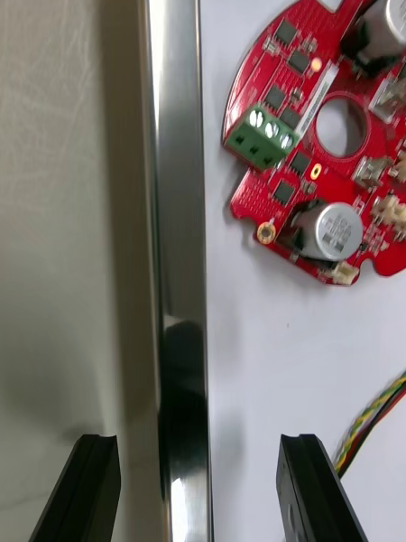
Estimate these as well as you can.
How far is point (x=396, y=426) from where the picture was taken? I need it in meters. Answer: about 0.168 m
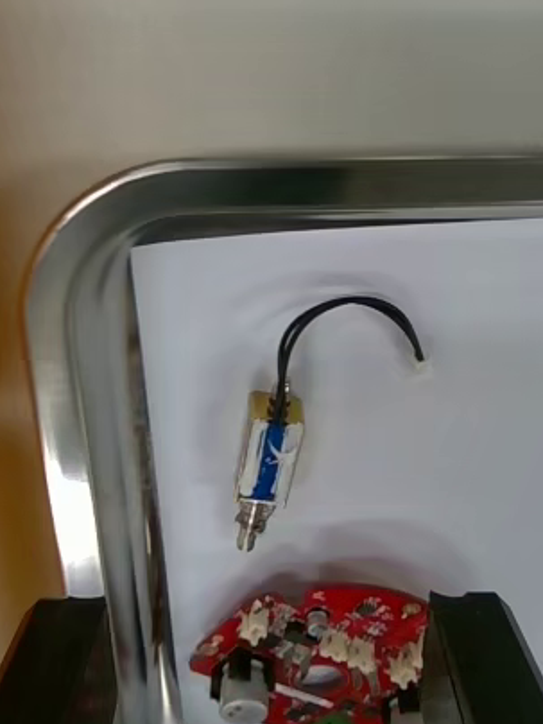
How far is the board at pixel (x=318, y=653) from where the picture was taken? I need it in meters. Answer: about 0.246 m
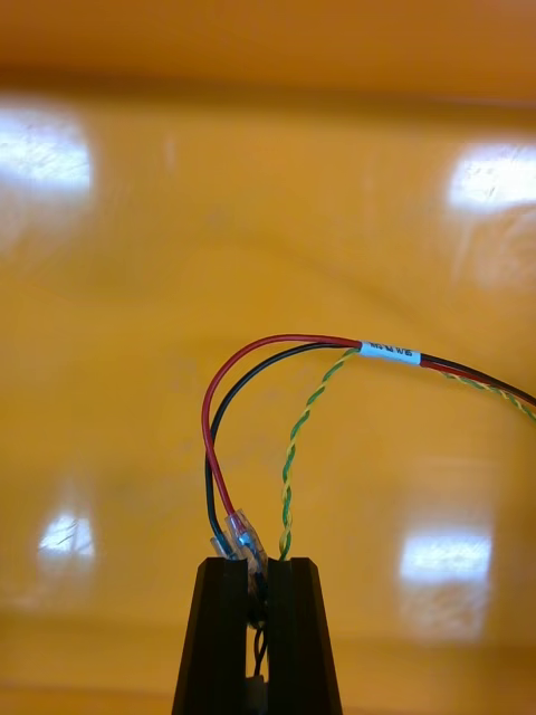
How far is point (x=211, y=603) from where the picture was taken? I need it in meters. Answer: about 0.090 m
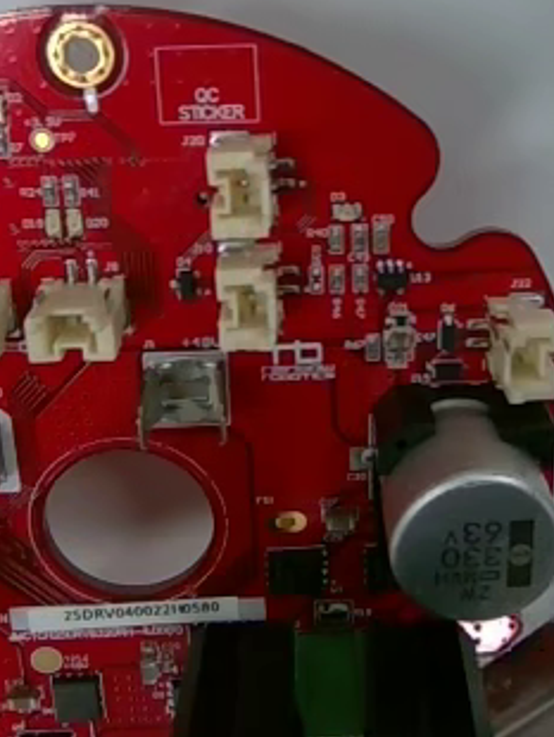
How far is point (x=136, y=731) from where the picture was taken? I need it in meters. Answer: about 0.117 m
